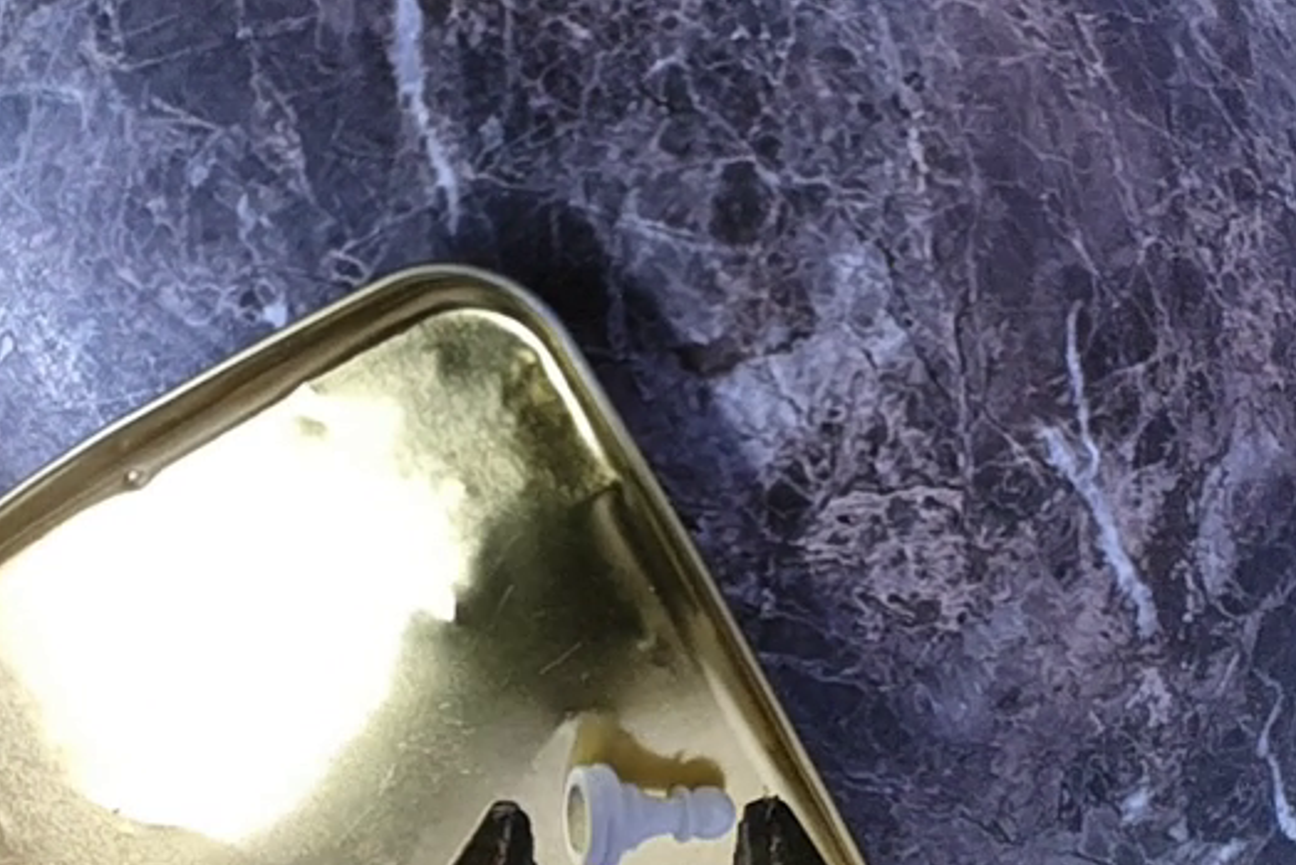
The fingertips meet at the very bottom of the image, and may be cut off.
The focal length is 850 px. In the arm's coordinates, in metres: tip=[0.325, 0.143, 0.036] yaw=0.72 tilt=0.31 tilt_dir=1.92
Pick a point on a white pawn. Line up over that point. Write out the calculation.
White pawn: pixel (610, 816)
Where the gripper would land: (622, 760)
Error right in the image ≈ -0.002 m
Error up in the image ≈ -0.006 m
Image right, in the arm's axes = (cos(yaw), sin(yaw)) = (cos(0.72), sin(0.72)) = (0.752, 0.659)
Image up, in the arm's axes = (-sin(yaw), cos(yaw)) = (-0.659, 0.752)
Move = error right × image right + error up × image up = -0.002 × (0.752, 0.659) + (-0.006) × (-0.659, 0.752) = (0.002, -0.006) m
Target = tip + move = (0.325, 0.143) + (0.002, -0.006) = (0.327, 0.137) m
Distance to move = √(0.002² + (-0.006)²) = 0.006 m
Lined up before moving (within 0.02 m)? 0.006 < 0.02, so yes
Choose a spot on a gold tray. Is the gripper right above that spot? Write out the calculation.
Gold tray: pixel (206, 697)
Where the gripper would land: (622, 760)
Error right in the image ≈ -0.061 m
Error up in the image ≈ 0.007 m
Image right, in the arm's axes = (cos(yaw), sin(yaw)) = (cos(0.72), sin(0.72)) = (0.752, 0.659)
Image up, in the arm's axes = (-sin(yaw), cos(yaw)) = (-0.659, 0.752)
Move = error right × image right + error up × image up = -0.061 × (0.752, 0.659) + 0.007 × (-0.659, 0.752) = (-0.050, -0.035) m
Target = tip + move = (0.325, 0.143) + (-0.050, -0.035) = (0.275, 0.108) m
Distance to move = √((-0.050)² + (-0.035)²) = 0.061 m
Lined up (within 0.02 m)? 0.061 ≥ 0.02, so no
